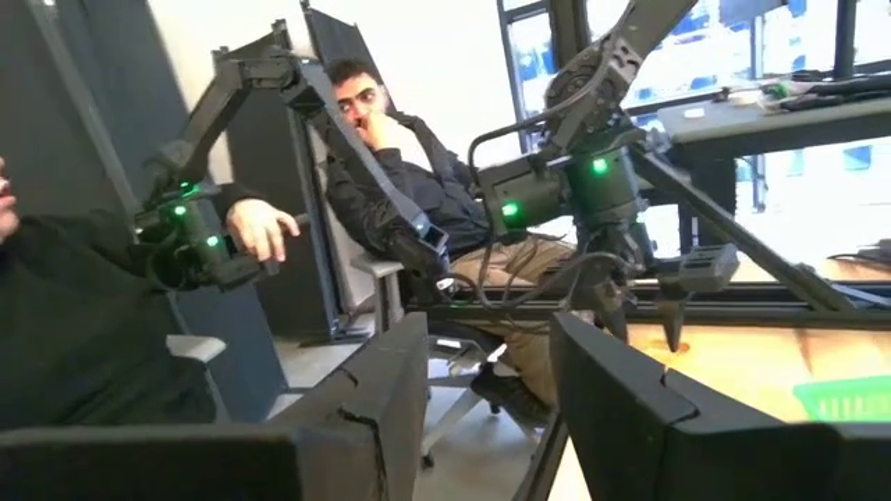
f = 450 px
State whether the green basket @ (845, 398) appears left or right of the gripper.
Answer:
right
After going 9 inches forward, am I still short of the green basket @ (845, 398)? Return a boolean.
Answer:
false
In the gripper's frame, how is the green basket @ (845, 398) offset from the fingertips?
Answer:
right 9.7 inches, down 5.5 inches, forward 5.7 inches
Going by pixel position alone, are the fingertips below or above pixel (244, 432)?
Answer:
above
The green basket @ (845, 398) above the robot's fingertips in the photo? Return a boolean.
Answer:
false
